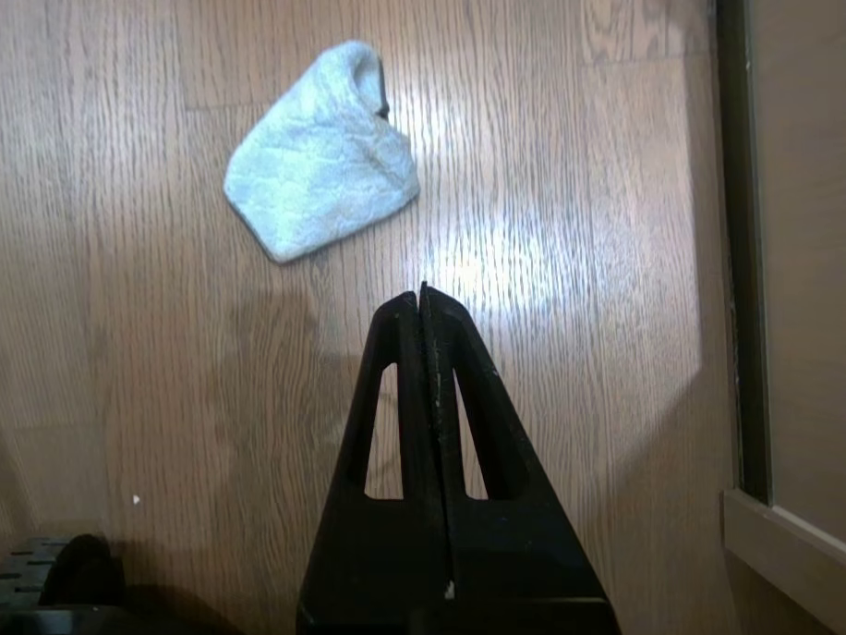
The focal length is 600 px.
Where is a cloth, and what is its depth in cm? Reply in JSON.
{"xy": [319, 176], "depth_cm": 53.2}
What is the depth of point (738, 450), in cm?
56.3
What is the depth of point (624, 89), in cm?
55.7
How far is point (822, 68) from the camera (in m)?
0.42
